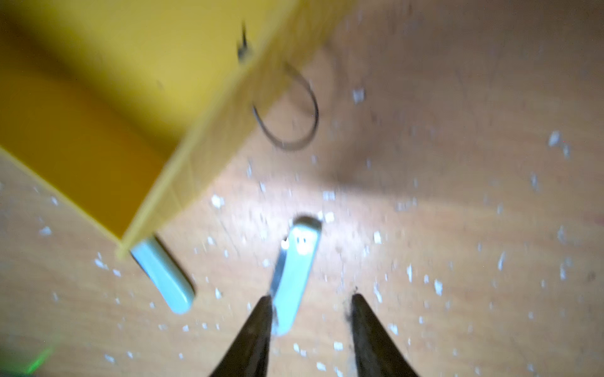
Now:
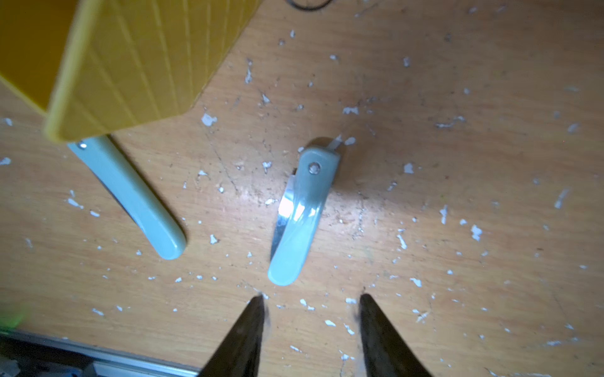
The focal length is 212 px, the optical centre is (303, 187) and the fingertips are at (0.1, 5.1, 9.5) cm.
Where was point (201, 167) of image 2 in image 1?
[209, 236]
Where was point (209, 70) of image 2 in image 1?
[220, 170]
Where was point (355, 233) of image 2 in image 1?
[338, 288]
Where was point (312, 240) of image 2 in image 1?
[303, 294]
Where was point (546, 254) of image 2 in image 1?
[498, 306]
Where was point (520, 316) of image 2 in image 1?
[487, 359]
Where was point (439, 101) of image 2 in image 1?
[396, 190]
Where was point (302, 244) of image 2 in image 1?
[294, 297]
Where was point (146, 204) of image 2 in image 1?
[163, 266]
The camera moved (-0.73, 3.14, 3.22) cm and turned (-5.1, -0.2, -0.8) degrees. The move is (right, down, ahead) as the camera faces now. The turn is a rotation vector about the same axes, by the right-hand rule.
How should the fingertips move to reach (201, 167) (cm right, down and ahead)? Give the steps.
Same point in image 1: (209, 236)
Lens distortion: small, but non-square pixels can throw off triangulation
Depth ≈ 13.4 cm
Right of the camera = (x − centre x) × depth / focal length = (201 − 303) × 13.4 / 212 = -6.4 cm
Down from the camera = (y − centre y) × depth / focal length = (167 − 187) × 13.4 / 212 = -1.3 cm
Offset = (right, down, depth) − fingertips = (-6.4, -1.3, 13.4) − (0.1, 5.1, 9.5) = (-6.5, -6.4, 3.9) cm
Between the fingers? no
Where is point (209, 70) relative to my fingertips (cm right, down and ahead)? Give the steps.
Same point in image 1: (220, 170)
Lens distortion: small
With the camera's turn undone = (220, 170) rotated by (5.1, 0.2, 0.8) degrees = (220, 150)
Disparity in y = 150 − 70 = 80 px
Pixels from centre = 150 − 187 = -37 px
Depth = (focal length × move down − pixels from centre × move ahead) / disparity = (212 × 3.14 − (-37) × 3.22) / 80 = (665.68 − (-119.14)) / 80 = 784.82 / 80 = 9.8 cm
Right of the camera ≈ -4.4 cm
Down from the camera ≈ -5.1 cm
Offset = (right, down, depth) − fingertips = (-4.4, -5.1, 9.8) − (0.1, 5.1, 9.5) = (-4.5, -10.2, 0.3) cm
Between the fingers? no
